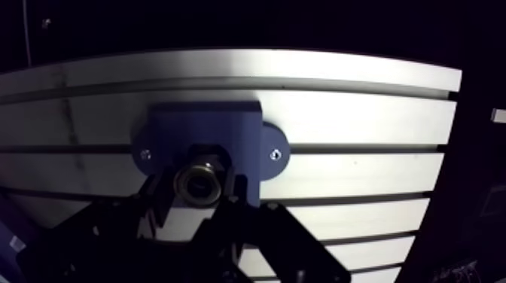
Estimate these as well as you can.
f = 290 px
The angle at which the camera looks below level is 68°.
